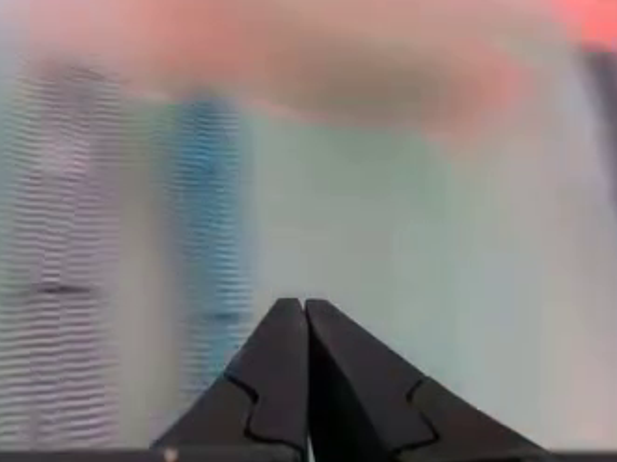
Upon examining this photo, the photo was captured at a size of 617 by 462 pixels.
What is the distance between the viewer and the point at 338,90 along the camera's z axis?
242 millimetres

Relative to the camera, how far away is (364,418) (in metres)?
0.070

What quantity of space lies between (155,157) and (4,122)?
0.178 feet

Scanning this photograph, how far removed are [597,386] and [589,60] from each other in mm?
151

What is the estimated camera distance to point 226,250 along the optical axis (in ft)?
0.658

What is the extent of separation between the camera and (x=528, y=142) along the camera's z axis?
0.255 meters

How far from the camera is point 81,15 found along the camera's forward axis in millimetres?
227

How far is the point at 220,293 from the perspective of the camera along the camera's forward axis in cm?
19.3

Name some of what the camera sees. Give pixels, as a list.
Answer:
- blue cable [202,189]

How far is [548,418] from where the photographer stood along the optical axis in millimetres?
206

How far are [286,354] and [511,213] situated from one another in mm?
175

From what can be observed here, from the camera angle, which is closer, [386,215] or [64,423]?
[64,423]

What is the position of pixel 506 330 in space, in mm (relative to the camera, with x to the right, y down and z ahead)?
(67, 34, 216)

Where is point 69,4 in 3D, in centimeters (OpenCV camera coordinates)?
(-9.5, -9.0, 22.8)

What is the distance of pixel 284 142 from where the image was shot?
8.86 inches

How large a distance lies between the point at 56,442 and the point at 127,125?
0.357ft

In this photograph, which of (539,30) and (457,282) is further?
(539,30)

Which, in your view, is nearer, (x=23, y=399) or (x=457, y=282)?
(x=23, y=399)
